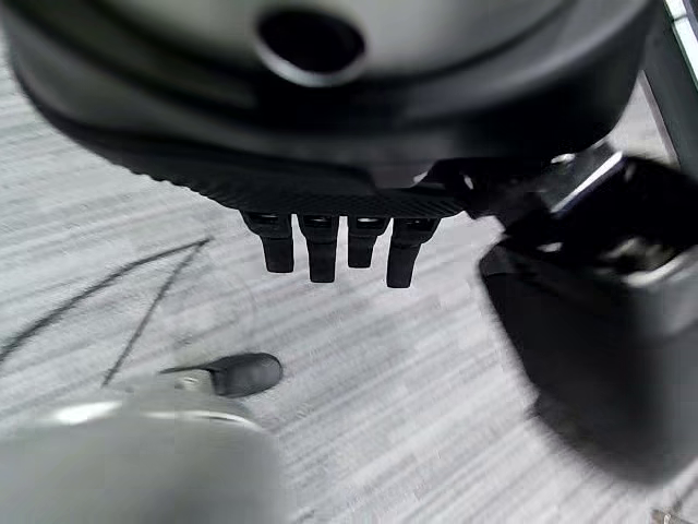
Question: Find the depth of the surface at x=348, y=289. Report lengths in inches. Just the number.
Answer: 25.0

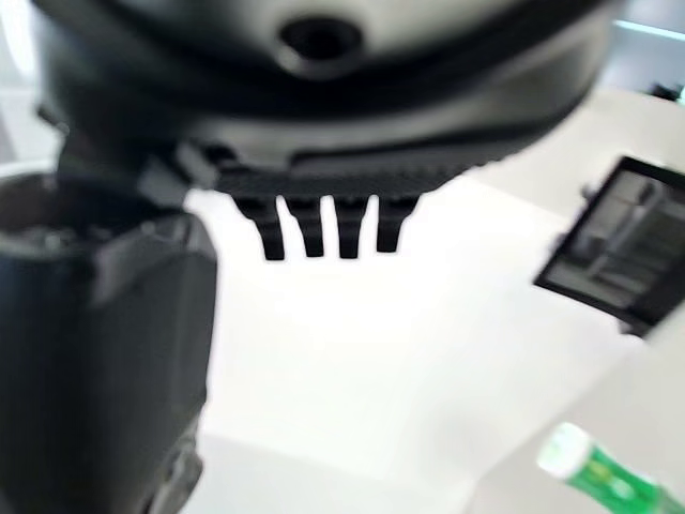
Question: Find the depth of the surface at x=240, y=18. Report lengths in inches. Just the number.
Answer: 1.8

